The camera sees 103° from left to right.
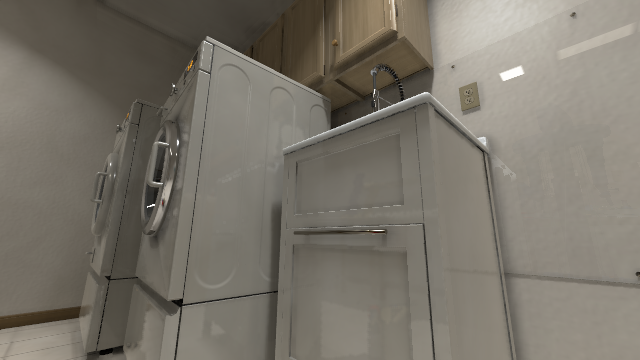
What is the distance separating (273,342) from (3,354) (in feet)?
4.391

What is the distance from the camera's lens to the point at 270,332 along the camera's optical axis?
97.0 cm

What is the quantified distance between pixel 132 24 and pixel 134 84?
56.1cm

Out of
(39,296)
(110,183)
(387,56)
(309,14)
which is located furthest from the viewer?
(39,296)

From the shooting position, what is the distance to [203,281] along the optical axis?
846 millimetres

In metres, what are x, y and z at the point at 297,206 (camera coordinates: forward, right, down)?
(0.924, -0.082, 0.096)

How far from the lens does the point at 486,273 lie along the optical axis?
0.760 meters

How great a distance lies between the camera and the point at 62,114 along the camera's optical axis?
1847 millimetres

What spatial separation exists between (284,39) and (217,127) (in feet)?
3.558

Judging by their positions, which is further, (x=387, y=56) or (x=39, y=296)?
(x=39, y=296)

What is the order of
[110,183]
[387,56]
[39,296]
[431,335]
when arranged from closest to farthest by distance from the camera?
1. [431,335]
2. [387,56]
3. [110,183]
4. [39,296]

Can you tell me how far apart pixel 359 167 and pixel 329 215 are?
0.581 feet

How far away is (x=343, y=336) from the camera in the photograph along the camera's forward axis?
2.255ft

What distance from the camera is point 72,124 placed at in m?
1.877

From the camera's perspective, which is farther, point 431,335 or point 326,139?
point 326,139

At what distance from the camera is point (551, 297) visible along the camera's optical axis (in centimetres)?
80.9

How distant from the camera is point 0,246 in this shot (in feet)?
5.122

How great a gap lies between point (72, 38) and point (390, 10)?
2395 mm

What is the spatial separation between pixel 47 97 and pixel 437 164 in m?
2.579

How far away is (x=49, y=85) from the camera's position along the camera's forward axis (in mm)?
1823

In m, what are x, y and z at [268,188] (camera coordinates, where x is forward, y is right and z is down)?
(1.070, -0.217, 0.036)

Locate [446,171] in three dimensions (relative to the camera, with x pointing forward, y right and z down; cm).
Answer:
(65.4, 32.5, -2.2)

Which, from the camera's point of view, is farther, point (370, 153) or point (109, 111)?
point (109, 111)
